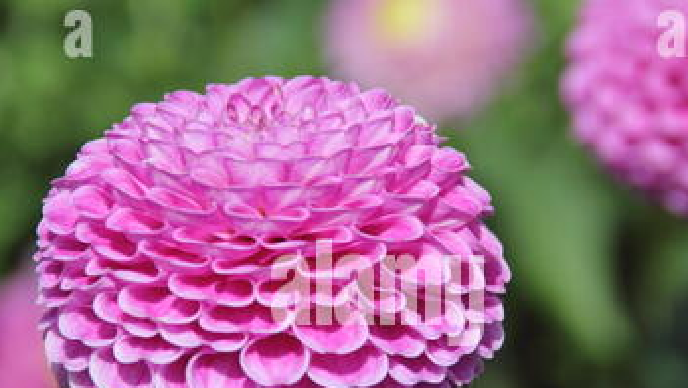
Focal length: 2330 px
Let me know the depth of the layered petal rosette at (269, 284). About 34.0 centimeters.
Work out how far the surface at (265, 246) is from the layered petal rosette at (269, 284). About 0.7 centimeters.
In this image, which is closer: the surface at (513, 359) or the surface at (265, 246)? The surface at (265, 246).
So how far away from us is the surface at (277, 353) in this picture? About 34.1 centimeters.
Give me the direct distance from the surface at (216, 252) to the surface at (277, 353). About 1.8 centimeters.
